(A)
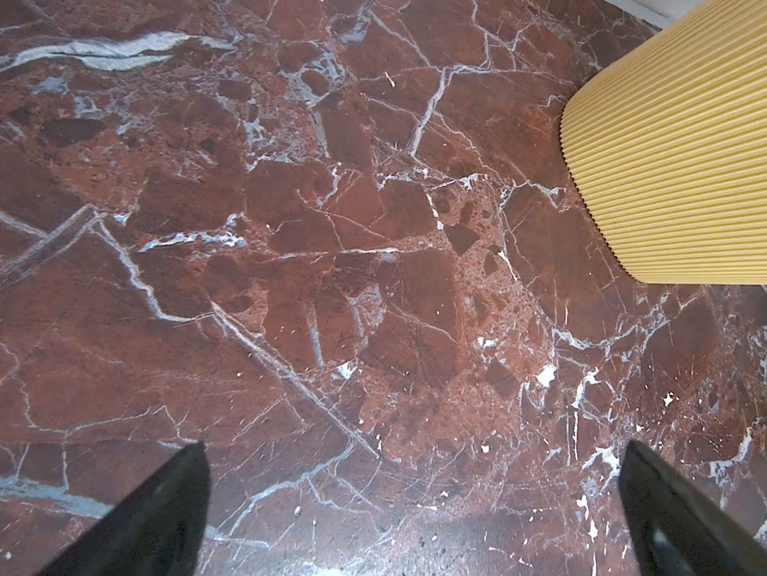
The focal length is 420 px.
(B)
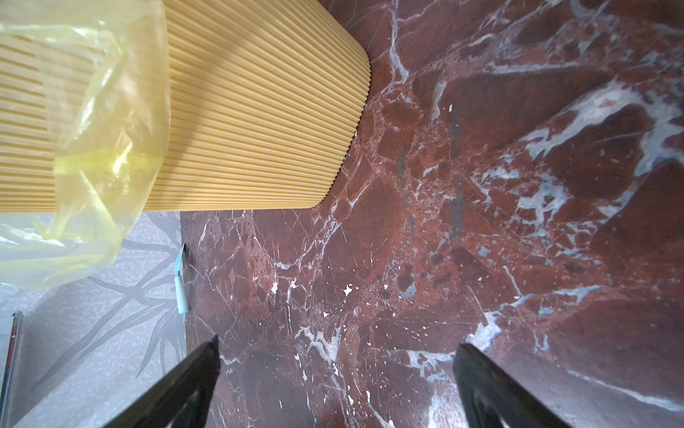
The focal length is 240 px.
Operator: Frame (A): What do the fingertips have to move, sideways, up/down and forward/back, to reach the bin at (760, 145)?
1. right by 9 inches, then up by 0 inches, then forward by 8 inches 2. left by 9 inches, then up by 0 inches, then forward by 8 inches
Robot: 1. right by 9 inches, then up by 0 inches, then forward by 8 inches
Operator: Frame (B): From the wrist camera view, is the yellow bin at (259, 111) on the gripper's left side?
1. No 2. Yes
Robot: 2. Yes
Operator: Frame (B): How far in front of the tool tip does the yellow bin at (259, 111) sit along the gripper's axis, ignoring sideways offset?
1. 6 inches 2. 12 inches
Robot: 1. 6 inches
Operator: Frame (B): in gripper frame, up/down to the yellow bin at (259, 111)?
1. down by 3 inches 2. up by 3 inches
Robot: 2. up by 3 inches
